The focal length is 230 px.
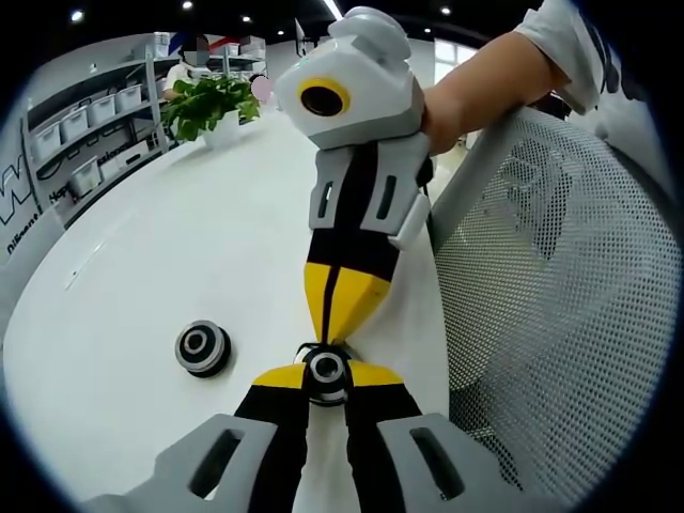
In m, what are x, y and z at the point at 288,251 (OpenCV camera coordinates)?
(-0.049, -0.009, 0.225)

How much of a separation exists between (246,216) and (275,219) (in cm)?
4.6

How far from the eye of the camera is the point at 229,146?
637mm

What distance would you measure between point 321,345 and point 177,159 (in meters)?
0.906

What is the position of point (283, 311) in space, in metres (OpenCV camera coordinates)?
(-0.042, 0.040, 0.173)

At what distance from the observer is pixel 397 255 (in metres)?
0.119

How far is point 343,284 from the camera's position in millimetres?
122

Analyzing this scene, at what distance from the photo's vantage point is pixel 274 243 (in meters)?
0.236

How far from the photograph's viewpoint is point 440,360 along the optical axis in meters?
0.138

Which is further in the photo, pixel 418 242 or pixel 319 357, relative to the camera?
pixel 418 242

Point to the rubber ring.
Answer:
(312, 356)

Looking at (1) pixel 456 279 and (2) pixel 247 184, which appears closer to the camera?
(1) pixel 456 279

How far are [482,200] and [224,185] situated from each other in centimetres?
41.3

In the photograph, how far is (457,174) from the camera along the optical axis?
0.760ft

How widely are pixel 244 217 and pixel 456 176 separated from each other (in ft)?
0.906

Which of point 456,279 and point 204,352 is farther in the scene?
point 456,279

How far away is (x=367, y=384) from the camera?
8.5 cm

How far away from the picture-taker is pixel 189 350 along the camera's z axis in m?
0.123
